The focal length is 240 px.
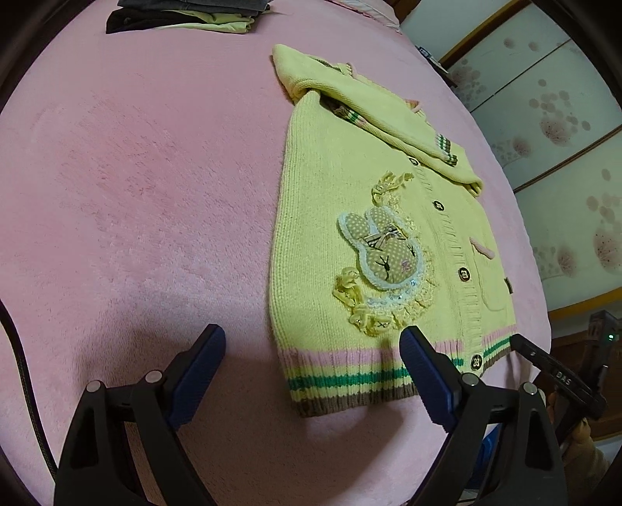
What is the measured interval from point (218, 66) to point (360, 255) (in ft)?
0.748

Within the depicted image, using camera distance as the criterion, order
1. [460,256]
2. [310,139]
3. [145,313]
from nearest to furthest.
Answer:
[145,313] → [310,139] → [460,256]

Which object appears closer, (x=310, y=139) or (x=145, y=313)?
(x=145, y=313)

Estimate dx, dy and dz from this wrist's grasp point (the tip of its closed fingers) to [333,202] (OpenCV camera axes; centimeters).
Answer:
(1.5, -7.2, 1.4)

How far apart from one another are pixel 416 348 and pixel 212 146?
15.6cm

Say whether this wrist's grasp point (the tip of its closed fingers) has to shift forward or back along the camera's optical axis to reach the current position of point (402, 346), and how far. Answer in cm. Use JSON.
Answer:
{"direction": "back", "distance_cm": 2.5}

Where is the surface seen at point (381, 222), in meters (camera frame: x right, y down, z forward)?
(0.048, -0.028, 0.156)

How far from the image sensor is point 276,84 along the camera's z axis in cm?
18.5

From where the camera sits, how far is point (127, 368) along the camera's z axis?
0.075 meters

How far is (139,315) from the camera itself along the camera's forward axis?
3.34 inches

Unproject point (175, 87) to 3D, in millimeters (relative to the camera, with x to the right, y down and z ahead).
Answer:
(-110, -145, 133)

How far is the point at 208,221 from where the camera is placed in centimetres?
11.3

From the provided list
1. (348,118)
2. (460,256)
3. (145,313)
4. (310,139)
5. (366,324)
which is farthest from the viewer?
(348,118)

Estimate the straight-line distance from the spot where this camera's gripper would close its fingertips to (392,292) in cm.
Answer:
5.4

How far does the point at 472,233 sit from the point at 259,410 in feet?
0.912

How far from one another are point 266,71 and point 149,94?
0.420 feet

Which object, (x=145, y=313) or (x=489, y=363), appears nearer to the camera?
(x=145, y=313)

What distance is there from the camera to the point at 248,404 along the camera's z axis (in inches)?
3.59

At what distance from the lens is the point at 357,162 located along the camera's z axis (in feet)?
0.573

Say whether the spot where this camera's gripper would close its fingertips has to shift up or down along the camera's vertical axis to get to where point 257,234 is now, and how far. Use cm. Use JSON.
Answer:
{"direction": "up", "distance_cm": 5.0}

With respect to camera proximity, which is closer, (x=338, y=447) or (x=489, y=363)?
(x=338, y=447)

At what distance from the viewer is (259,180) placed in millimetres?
134

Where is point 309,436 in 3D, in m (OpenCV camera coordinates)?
(0.000, 0.084, 0.095)

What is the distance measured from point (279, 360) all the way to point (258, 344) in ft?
0.040

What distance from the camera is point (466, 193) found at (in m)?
0.279

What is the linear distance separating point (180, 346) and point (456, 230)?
0.810 feet

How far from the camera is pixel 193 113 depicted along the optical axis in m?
0.130
